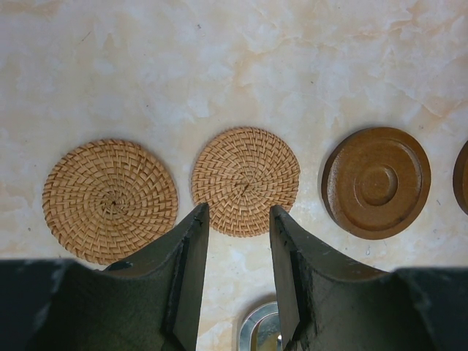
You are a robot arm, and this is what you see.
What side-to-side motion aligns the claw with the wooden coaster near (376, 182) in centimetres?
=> 13.2 cm right
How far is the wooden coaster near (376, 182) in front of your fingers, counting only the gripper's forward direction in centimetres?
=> 9.2 cm
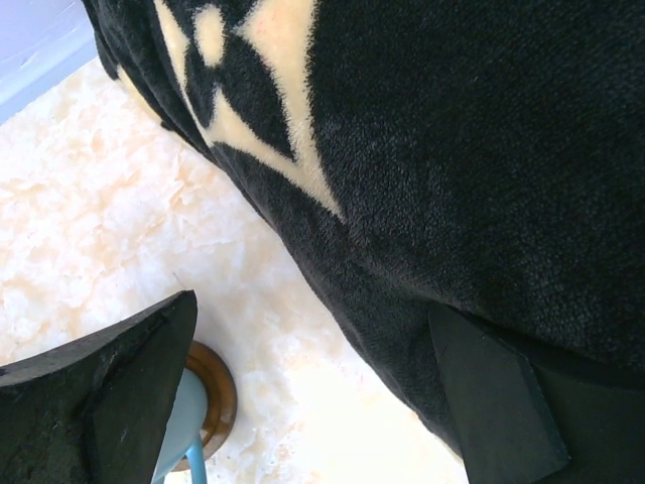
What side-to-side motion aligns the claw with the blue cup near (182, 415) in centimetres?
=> 9.5 cm left
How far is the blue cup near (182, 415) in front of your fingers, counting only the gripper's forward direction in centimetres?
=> 0.6 cm
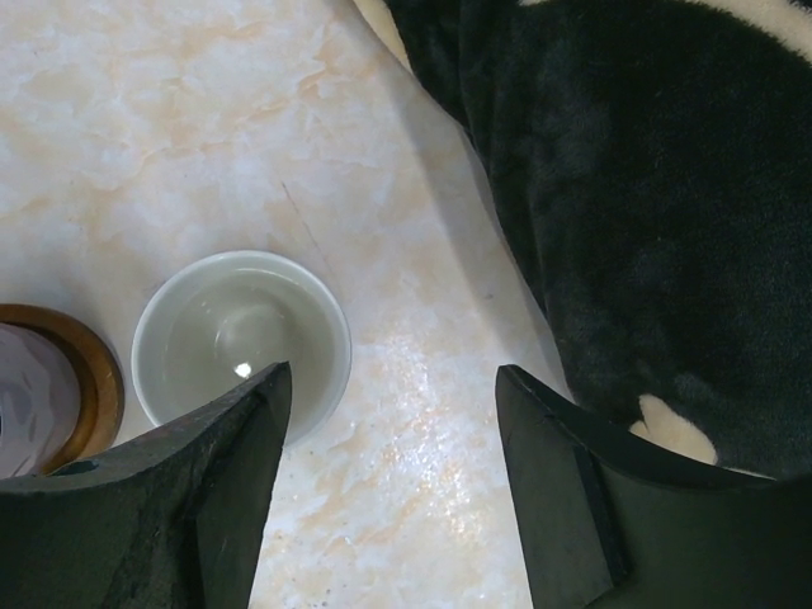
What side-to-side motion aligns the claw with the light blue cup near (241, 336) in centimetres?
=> 9.4 cm left
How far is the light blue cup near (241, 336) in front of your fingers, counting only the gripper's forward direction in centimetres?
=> 9.8 cm
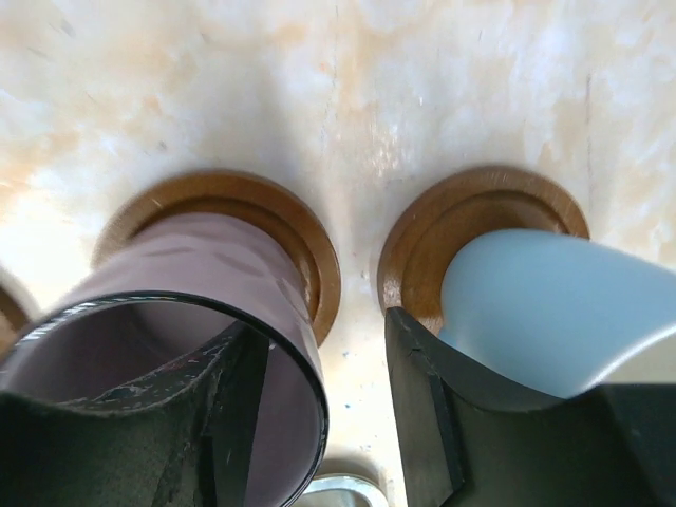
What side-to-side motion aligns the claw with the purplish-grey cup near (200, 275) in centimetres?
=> 3.1 cm left
